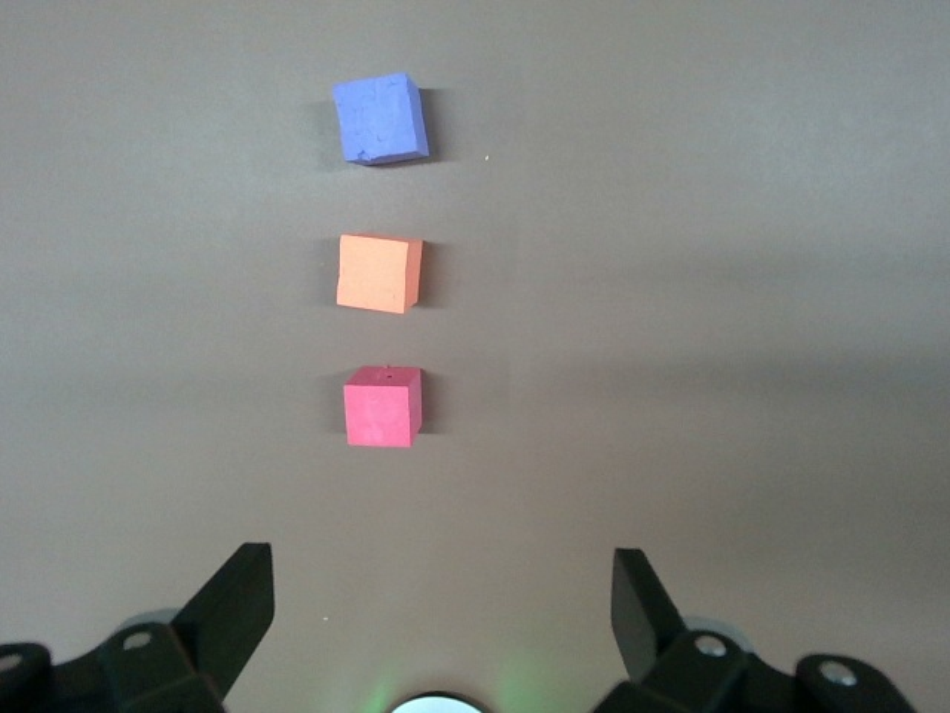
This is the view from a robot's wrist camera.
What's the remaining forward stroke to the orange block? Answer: 330 mm.
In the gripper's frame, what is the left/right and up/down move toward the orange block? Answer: Left 73 mm, then up 114 mm.
